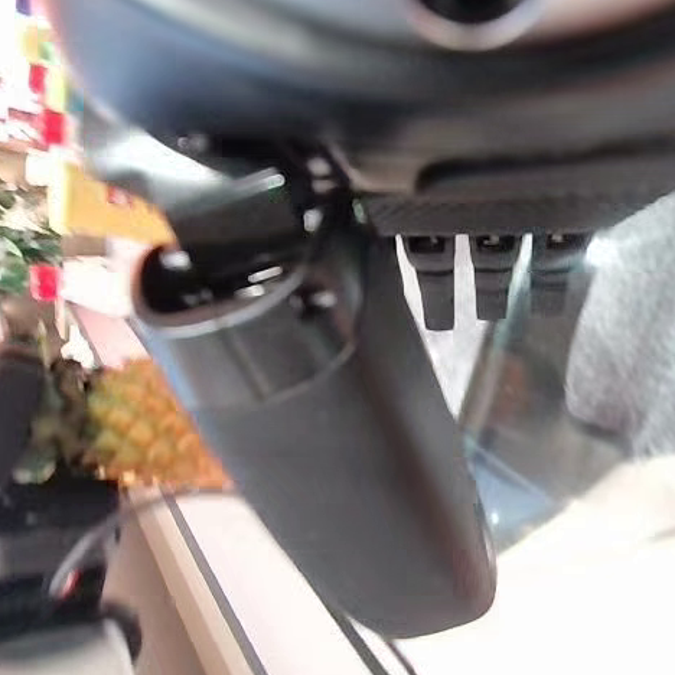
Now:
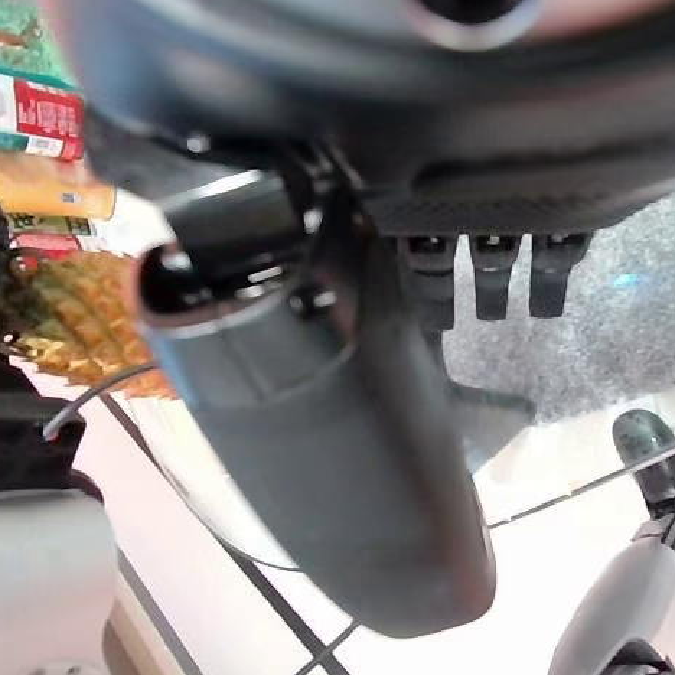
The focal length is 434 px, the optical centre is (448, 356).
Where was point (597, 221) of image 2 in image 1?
on the gripper
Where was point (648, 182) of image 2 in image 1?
on the gripper
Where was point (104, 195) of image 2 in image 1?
hidden
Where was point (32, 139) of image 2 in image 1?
hidden
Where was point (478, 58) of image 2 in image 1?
on the gripper
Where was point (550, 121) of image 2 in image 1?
on the gripper
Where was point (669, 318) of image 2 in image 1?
out of view
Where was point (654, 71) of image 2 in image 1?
on the gripper
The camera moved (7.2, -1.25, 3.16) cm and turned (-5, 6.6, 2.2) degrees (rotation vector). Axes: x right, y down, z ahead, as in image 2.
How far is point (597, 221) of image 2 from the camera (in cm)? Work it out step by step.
Same point in image 1: it moves with the camera, so can't triangulate
Estimated depth ≈ 6.9 cm
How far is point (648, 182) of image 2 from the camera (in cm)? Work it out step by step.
Same point in image 1: it moves with the camera, so can't triangulate
Estimated depth ≈ 5.7 cm
